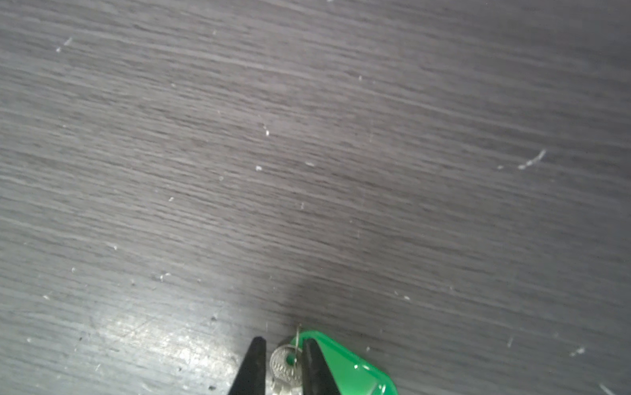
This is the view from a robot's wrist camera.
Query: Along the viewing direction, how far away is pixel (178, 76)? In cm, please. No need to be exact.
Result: It's roughly 11 centimeters from the lens.
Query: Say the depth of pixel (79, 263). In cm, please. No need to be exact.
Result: 11 centimeters or so.
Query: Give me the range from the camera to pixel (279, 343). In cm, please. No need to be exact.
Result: I'd say 11 centimeters.
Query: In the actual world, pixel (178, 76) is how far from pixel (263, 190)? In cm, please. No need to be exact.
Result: About 6 centimeters, straight-line.
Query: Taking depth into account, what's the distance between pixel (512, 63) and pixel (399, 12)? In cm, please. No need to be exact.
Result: I'd say 5 centimeters.
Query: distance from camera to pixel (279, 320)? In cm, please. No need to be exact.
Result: Depth: 11 centimeters.
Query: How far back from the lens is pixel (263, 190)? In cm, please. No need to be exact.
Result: Approximately 11 centimeters.
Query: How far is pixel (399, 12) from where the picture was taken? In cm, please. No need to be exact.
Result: 12 centimeters.
